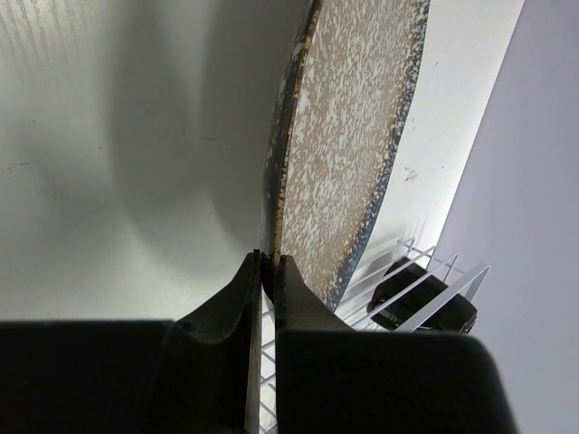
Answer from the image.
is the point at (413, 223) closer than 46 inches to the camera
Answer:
yes
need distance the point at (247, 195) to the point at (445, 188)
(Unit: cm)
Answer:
39.6 centimetres
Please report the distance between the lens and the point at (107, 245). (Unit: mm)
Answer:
199 millimetres
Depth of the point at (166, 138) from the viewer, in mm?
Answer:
194 millimetres
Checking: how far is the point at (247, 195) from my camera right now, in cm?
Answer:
25.7 centimetres
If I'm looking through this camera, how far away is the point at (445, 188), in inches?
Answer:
21.4 inches
